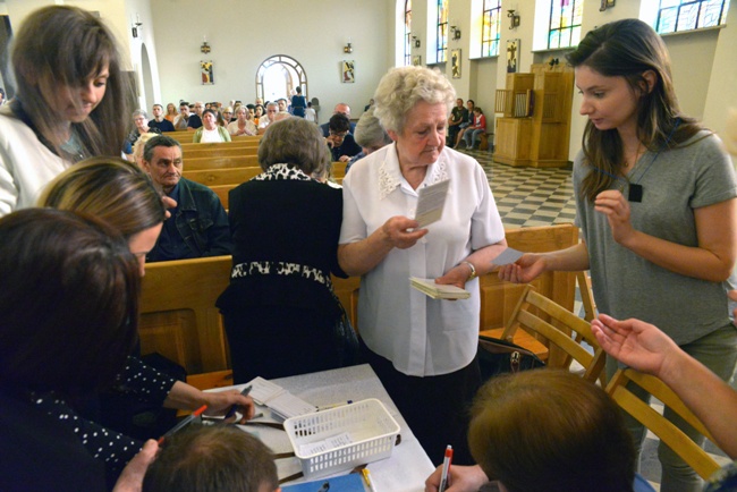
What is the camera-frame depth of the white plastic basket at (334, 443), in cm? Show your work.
Opposite edges: (293, 453), (399, 424)
True size parallel to the image plane ≈ 29.3 cm
Size in the image = √((399 − 293)² + (453 − 424)²) = 110 px
Focal length ≈ 510 px
Distance = focal length × true size / size in the image = 510 × 29.3 / 110 = 135.8 cm
